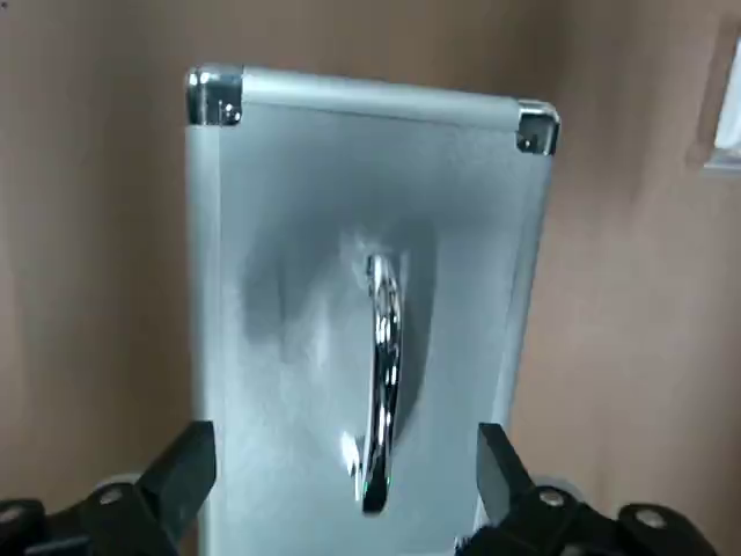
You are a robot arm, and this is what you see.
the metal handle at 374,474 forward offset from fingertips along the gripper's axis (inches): 1.3
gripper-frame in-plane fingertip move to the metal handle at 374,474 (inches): 0.3 right; 1.4 down
